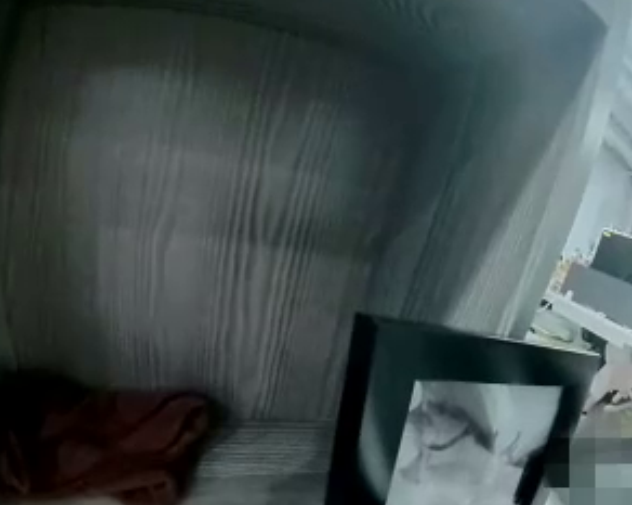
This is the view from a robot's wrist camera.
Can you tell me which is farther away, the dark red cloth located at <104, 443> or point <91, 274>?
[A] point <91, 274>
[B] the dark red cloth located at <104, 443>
[A] point <91, 274>
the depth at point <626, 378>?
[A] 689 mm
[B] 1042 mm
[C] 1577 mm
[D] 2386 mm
[C] 1577 mm
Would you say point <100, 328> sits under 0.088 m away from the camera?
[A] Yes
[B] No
[B] No
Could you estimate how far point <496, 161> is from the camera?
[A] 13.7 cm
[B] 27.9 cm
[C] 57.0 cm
[A] 13.7 cm
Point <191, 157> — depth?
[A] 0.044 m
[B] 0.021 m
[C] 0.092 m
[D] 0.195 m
[D] 0.195 m
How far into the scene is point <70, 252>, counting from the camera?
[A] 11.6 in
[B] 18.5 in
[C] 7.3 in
[C] 7.3 in
